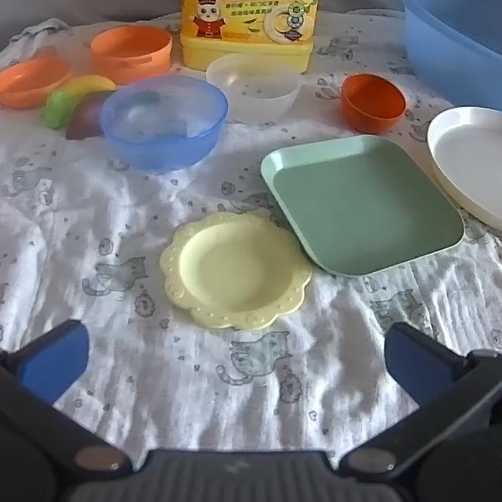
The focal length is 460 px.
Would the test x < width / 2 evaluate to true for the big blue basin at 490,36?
no
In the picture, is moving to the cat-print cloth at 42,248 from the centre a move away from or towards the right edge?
away from
